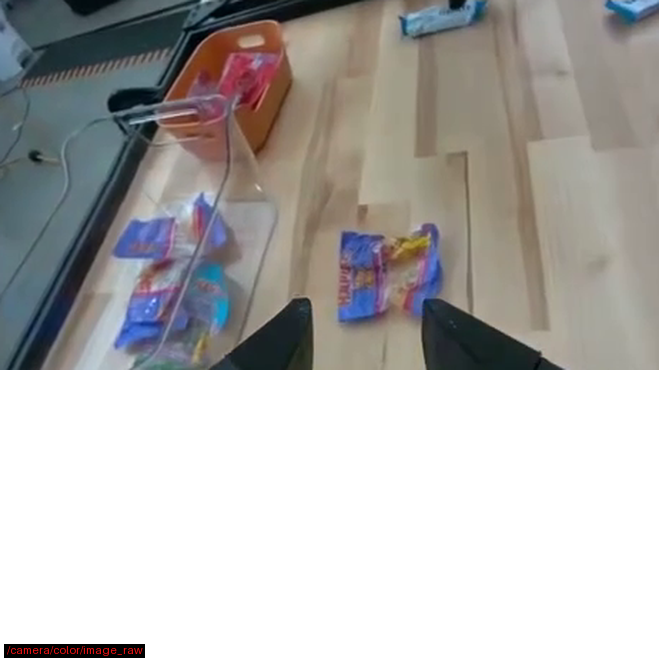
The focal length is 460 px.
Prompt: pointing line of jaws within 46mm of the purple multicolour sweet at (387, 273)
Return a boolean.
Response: False

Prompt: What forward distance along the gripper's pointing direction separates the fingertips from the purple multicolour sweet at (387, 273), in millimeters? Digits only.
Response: 199

